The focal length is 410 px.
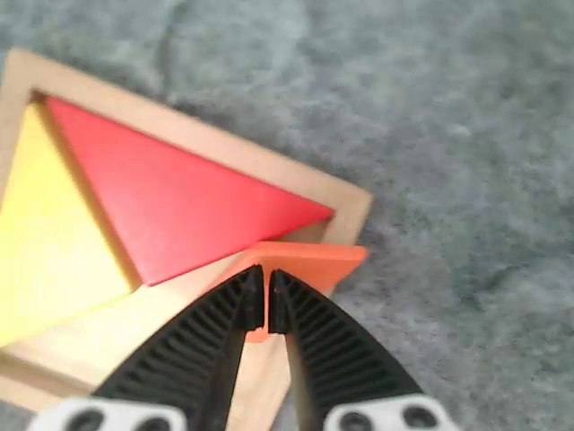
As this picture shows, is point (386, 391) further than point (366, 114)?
No

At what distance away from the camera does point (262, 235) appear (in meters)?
0.135

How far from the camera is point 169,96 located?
13.6cm

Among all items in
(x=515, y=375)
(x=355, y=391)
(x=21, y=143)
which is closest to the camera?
(x=355, y=391)

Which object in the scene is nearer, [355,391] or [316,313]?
[355,391]

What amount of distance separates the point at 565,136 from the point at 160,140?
13.3cm

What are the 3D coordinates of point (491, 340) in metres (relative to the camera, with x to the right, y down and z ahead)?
(0.077, 0.048, 0.151)

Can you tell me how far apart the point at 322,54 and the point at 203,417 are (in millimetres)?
109

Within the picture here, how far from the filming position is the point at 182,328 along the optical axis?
3.83 inches

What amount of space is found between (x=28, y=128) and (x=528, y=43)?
0.161 meters

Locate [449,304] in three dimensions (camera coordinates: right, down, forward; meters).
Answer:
(0.061, 0.034, 0.148)

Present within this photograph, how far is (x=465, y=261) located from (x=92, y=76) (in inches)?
5.61

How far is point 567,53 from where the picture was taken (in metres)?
0.131

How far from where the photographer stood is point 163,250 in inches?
5.37

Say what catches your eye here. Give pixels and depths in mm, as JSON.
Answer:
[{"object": "red triangle", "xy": [171, 206], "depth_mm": 134}, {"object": "yellow triangle", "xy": [45, 233], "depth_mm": 135}, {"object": "square wooden tray", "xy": [354, 200], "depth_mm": 132}]

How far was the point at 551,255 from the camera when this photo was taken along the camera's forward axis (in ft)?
0.472

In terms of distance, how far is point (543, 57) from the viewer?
0.430 feet

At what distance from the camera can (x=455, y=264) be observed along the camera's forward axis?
5.73 inches
